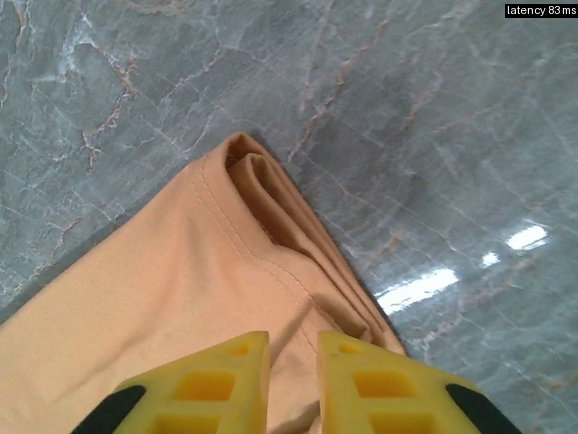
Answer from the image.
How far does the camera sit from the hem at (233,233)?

Approx. 5.1 inches

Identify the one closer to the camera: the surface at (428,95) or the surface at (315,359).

The surface at (428,95)

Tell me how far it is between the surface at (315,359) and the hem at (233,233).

Approx. 2.4 inches

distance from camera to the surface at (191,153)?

Approx. 5.3 inches

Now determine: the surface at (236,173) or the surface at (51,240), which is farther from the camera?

The surface at (51,240)

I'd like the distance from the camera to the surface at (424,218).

Approx. 4.9 inches

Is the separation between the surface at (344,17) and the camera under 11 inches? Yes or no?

Yes

